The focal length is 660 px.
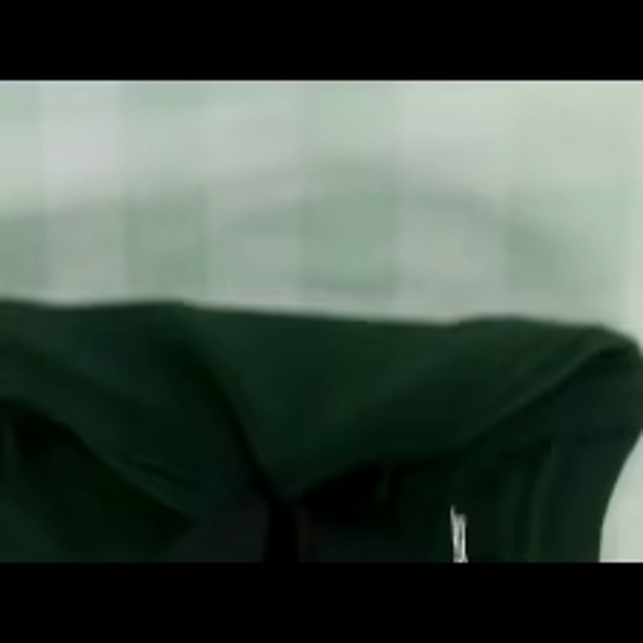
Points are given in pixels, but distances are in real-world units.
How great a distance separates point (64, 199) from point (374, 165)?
5.52 inches

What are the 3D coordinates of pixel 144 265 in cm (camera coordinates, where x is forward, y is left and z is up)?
(29.0, 5.9, 4.1)

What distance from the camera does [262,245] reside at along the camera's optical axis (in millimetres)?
273

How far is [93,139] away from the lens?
0.289 metres

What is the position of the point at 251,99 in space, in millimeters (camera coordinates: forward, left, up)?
(267, 11, 105)

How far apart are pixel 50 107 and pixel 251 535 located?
22.9cm

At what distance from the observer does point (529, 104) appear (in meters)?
0.238

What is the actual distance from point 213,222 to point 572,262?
142mm

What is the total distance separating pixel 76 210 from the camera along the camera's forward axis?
0.296 m

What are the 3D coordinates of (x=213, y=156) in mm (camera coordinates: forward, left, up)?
(275, 27, 84)

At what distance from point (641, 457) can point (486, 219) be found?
0.342ft

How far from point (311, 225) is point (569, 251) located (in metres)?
0.097

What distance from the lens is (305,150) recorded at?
0.863 feet

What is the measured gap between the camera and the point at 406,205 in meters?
0.254

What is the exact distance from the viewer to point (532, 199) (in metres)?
0.241

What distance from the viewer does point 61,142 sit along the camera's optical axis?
294mm

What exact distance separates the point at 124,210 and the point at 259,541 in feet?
0.594

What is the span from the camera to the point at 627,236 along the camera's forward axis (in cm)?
23.4
